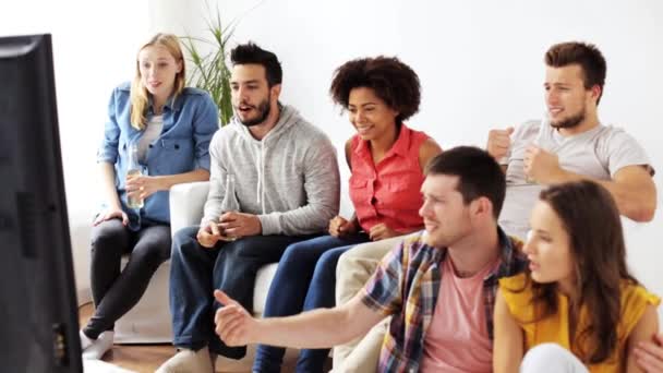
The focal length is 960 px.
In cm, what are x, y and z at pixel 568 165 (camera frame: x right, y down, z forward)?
(68, -6, 273)

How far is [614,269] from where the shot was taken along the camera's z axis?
6.11ft

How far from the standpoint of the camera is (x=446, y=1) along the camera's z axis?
4023mm

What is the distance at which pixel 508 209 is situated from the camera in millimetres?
2842

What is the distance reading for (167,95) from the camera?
3682mm

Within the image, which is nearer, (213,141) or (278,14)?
(213,141)

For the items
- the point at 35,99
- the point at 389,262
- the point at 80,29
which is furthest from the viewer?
the point at 80,29

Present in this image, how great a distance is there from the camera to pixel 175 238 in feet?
10.9

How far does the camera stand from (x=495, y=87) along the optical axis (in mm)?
3893

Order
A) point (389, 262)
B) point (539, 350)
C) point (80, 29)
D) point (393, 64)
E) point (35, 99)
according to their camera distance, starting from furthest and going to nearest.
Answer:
1. point (80, 29)
2. point (393, 64)
3. point (389, 262)
4. point (539, 350)
5. point (35, 99)

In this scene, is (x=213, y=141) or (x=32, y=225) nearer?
(x=32, y=225)

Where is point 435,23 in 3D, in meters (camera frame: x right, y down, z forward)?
(0.44, -0.69, 4.07)

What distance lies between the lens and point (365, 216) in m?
3.12

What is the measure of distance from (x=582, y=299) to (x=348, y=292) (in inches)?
37.1

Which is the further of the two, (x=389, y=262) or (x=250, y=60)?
(x=250, y=60)

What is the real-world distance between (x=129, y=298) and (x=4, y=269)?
2374mm

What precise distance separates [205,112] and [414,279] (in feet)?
5.93

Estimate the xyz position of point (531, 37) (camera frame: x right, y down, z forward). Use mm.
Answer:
(779, -580, 3736)

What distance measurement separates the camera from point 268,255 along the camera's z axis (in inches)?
126

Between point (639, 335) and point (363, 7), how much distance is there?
9.00ft

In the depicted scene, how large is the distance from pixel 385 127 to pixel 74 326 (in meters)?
2.06

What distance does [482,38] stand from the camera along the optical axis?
154 inches

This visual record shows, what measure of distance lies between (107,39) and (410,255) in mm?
2648
